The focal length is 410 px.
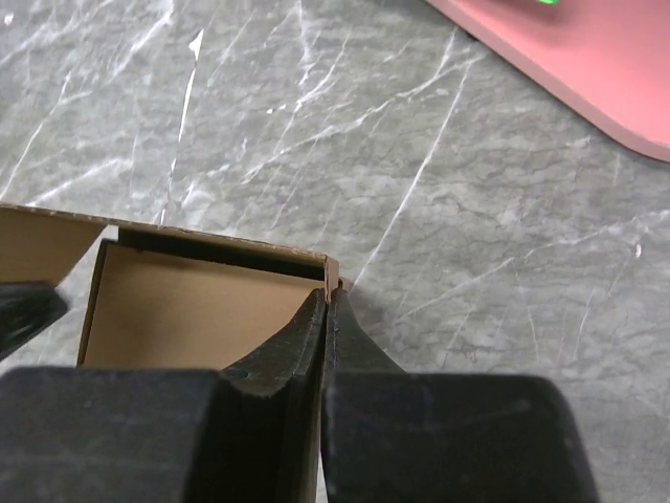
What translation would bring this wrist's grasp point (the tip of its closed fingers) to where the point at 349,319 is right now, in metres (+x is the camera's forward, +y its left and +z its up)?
(-0.037, -0.007, -0.001)

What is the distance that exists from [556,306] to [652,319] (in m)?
0.061

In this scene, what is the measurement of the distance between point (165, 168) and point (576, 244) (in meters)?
0.304

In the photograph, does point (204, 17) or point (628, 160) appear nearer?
point (628, 160)

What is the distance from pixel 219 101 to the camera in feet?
1.062

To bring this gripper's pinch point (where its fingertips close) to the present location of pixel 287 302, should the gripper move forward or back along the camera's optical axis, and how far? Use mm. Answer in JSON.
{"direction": "forward", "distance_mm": 25}

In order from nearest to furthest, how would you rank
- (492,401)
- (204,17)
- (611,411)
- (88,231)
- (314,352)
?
(492,401), (314,352), (88,231), (611,411), (204,17)

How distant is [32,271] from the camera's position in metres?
0.160

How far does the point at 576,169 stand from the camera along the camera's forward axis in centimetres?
28.9

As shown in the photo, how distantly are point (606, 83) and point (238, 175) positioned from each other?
0.861ft

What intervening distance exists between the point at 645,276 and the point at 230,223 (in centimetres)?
28.7

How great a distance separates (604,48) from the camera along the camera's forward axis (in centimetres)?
27.4

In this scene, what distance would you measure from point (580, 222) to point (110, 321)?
289 mm

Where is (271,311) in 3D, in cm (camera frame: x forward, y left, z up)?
(17.4, 3.0, -2.6)

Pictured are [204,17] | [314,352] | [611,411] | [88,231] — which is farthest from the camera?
[204,17]

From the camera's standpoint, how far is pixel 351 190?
30.0 cm

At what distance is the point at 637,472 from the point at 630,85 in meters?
0.245

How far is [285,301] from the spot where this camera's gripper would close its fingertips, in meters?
0.031

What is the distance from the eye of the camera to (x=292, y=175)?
1.004 ft

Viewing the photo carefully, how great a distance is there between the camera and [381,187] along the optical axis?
0.298m

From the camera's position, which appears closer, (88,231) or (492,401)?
(492,401)

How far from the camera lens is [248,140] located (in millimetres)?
315

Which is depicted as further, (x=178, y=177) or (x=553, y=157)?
(x=178, y=177)

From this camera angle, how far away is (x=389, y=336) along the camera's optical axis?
0.277 metres

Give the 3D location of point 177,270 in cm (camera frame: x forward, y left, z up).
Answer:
(17.9, 7.2, -0.9)

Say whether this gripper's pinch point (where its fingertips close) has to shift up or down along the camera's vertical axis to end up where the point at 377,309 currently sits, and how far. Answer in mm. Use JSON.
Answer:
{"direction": "down", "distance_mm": 23}

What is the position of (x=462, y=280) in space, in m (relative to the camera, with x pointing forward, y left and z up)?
(0.280, -0.081, -0.021)
